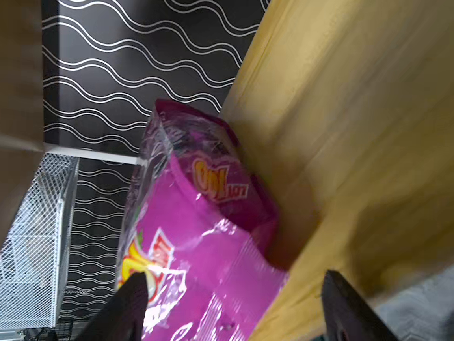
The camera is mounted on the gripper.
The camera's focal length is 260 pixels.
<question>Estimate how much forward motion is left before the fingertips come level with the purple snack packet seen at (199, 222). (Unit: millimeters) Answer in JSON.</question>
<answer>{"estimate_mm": 35}</answer>
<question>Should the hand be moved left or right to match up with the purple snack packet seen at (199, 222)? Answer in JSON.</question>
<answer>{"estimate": "left"}</answer>
